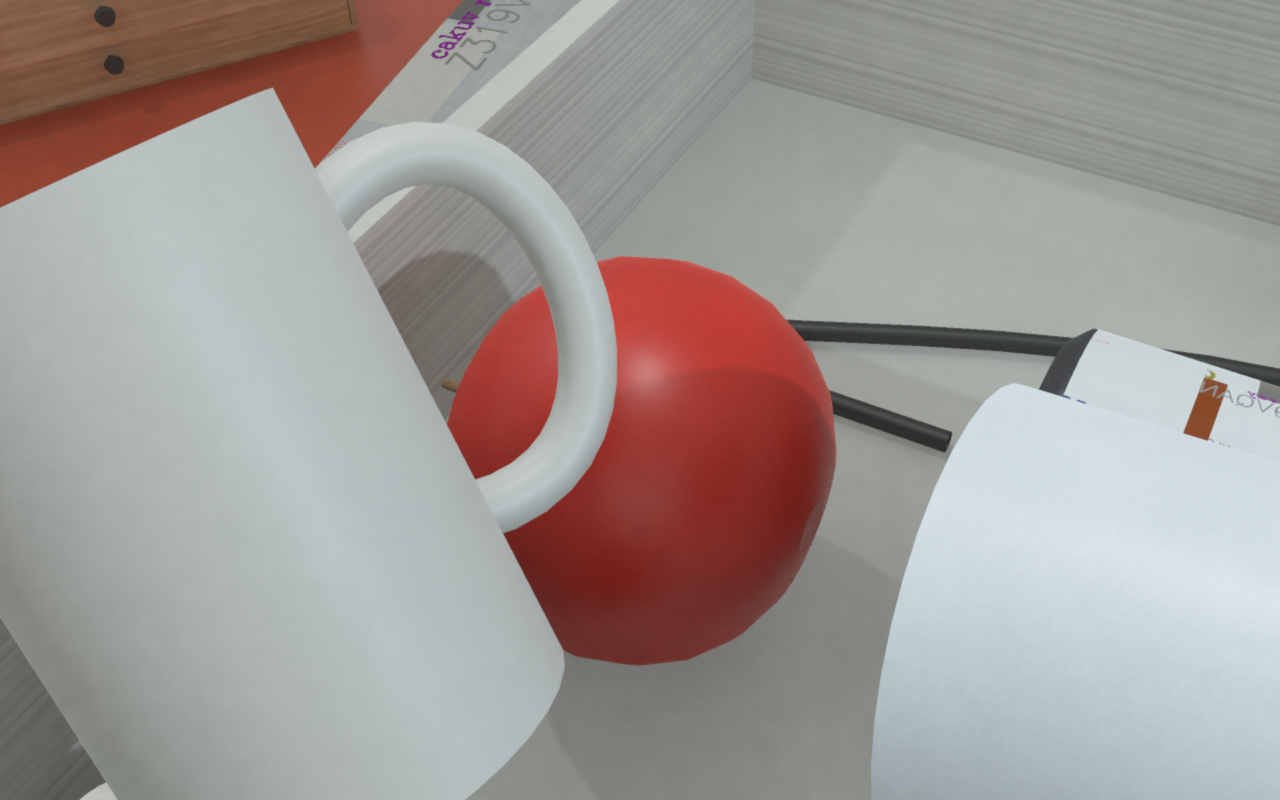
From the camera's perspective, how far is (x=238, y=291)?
18.0 cm

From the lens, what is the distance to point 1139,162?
426 millimetres

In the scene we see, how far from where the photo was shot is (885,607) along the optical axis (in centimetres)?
31.9

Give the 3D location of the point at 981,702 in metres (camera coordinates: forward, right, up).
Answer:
(0.186, 0.045, -0.040)

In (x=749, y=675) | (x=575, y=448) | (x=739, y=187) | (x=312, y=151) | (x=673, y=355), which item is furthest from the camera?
(x=312, y=151)

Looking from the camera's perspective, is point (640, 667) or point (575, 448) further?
point (640, 667)

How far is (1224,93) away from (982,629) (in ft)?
0.887

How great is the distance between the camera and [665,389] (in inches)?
10.07

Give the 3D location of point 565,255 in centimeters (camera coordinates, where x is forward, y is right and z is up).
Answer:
(23.1, -1.2, 2.4)

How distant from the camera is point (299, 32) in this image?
2.160 metres

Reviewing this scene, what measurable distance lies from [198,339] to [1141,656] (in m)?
0.125

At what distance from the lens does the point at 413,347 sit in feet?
1.104

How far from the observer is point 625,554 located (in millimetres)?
256

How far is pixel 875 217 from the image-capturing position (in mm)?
421

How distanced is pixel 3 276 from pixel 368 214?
0.141m

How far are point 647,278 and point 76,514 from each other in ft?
0.412

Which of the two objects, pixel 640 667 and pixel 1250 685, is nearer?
pixel 1250 685

